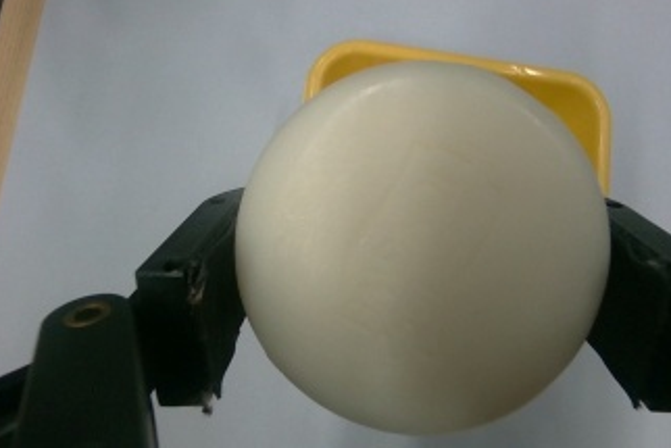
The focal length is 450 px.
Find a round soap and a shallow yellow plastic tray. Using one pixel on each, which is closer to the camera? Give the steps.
Round soap: at (421, 226), depth ≈ 5.9 cm
Shallow yellow plastic tray: at (565, 92), depth ≈ 19.5 cm
Comparison: 5.9 < 19.5
Answer: round soap
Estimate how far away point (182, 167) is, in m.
0.21
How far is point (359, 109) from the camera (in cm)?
6.3
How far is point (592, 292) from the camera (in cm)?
6.6
